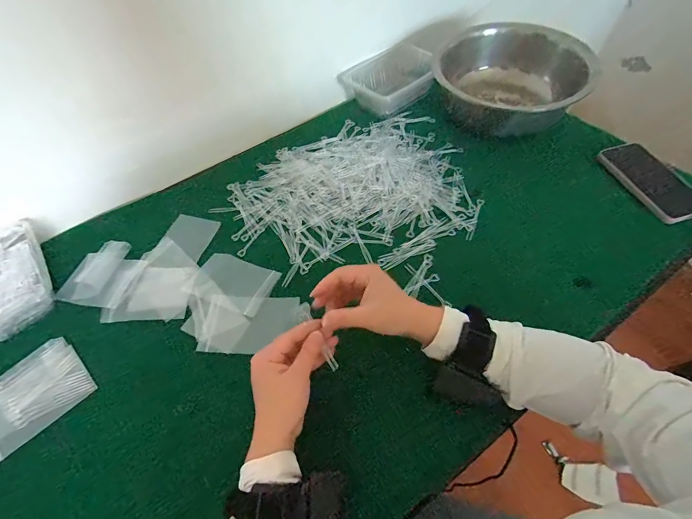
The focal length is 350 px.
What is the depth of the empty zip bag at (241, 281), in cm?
49.3
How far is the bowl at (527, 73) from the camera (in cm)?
64.3
